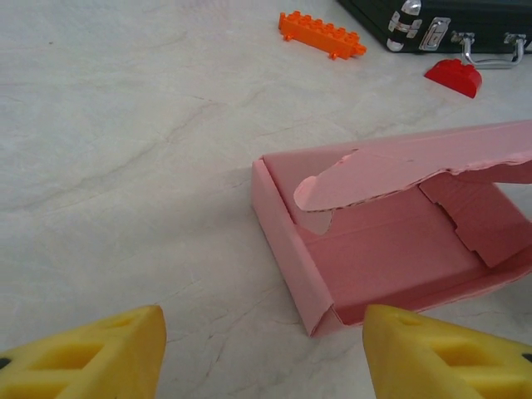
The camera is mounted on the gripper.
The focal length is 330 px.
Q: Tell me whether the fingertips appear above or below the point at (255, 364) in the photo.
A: Above.
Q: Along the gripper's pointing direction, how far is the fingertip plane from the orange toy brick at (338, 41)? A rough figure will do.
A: ~15 in.
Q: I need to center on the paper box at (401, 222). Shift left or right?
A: Right.
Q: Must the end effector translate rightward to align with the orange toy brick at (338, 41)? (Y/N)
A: Y.
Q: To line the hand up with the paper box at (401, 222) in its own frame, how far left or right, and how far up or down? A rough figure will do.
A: Right by 4 in and down by 2 in.
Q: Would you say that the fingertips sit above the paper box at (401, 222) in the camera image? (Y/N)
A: N.
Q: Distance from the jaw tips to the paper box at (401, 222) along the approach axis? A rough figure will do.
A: ~6 in.
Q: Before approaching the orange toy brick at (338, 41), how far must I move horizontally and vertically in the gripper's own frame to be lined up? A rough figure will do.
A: Right by 4 in and up by 3 in.
